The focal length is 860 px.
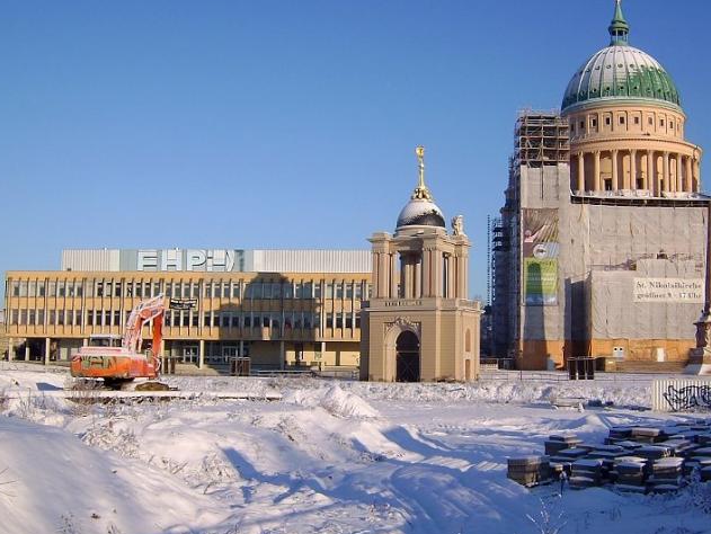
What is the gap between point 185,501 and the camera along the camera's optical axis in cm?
1358

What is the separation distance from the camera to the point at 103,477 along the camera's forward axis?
1281 centimetres

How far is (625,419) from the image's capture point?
30262 mm

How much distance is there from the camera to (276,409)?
89.4 feet

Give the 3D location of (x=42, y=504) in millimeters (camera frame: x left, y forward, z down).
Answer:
(3987, 11033, 3023)

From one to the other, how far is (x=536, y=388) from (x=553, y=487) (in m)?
27.0

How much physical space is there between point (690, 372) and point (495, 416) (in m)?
25.8

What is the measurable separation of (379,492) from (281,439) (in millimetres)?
4943

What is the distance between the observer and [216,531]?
12669 millimetres

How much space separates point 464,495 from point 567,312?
203 ft

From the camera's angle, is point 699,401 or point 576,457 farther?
point 699,401

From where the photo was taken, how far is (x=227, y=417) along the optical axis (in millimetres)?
24471

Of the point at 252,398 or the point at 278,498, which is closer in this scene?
the point at 278,498

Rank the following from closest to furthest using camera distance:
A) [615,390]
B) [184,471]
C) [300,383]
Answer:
[184,471]
[615,390]
[300,383]

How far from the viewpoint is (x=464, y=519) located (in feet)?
46.0

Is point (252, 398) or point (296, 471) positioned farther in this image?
point (252, 398)

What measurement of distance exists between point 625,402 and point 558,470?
2129 centimetres

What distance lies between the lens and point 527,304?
74363 millimetres

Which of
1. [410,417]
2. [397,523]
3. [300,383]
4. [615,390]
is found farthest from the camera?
[300,383]

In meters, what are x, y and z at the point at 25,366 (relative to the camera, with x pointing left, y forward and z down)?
(25.17, 66.39, 7.62)

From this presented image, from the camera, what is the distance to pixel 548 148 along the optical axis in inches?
3135

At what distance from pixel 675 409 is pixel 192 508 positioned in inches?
991

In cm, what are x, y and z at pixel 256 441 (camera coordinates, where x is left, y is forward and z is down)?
(226, 1970, 398)
